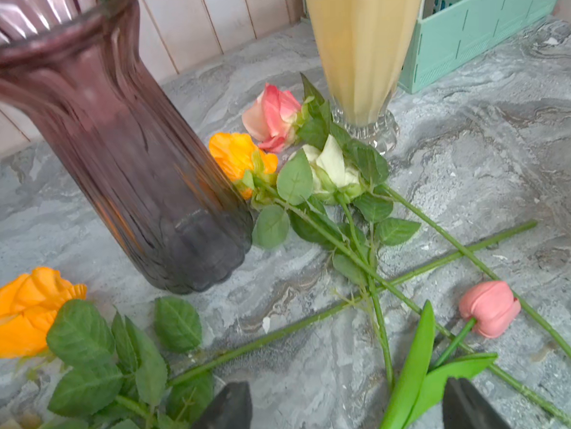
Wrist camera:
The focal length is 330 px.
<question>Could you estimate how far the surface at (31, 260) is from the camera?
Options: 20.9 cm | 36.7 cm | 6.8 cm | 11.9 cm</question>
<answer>36.7 cm</answer>
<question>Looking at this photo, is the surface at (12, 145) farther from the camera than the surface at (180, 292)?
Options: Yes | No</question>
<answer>Yes</answer>
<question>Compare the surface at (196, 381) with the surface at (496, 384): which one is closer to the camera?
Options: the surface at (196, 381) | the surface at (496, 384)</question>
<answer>the surface at (496, 384)</answer>
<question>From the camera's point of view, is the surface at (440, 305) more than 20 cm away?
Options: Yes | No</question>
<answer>Yes</answer>
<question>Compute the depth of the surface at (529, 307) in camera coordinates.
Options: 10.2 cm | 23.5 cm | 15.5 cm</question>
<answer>23.5 cm</answer>
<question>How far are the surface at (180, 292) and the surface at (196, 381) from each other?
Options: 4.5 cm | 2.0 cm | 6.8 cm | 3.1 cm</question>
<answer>6.8 cm</answer>
